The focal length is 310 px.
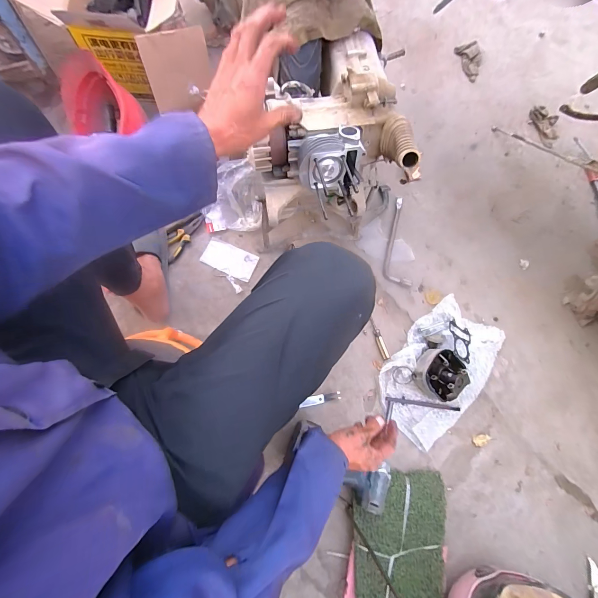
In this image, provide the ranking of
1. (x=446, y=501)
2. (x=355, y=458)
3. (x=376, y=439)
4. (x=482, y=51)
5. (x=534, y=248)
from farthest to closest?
(x=482, y=51) → (x=534, y=248) → (x=446, y=501) → (x=376, y=439) → (x=355, y=458)

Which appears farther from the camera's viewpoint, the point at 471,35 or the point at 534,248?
the point at 471,35

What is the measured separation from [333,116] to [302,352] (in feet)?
1.564

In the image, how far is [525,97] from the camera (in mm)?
962

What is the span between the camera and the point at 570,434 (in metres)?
0.769

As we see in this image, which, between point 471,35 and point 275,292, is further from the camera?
point 471,35

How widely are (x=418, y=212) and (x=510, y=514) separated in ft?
2.625

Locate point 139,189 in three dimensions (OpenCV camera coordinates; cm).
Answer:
(-18.9, -12.9, 36.2)

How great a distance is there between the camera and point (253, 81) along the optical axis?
0.356 m

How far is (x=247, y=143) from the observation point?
0.396m

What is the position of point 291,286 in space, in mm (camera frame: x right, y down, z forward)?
(-9, -13, 331)

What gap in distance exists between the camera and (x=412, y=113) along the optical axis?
952 mm

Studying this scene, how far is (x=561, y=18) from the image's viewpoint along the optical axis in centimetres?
104.8

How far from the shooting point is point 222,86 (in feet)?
1.206

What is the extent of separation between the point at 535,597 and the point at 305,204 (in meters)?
0.962

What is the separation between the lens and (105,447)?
27.4 centimetres

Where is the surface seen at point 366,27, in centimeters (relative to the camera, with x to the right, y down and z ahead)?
(14.3, -58.0, 65.8)

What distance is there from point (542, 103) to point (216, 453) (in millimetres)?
1319

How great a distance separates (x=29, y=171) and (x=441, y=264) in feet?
2.876

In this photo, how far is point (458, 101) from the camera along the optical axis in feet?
3.230

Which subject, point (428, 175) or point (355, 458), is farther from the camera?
point (428, 175)

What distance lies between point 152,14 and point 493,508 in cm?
147.2

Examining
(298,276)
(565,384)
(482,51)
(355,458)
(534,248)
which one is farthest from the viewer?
(482,51)
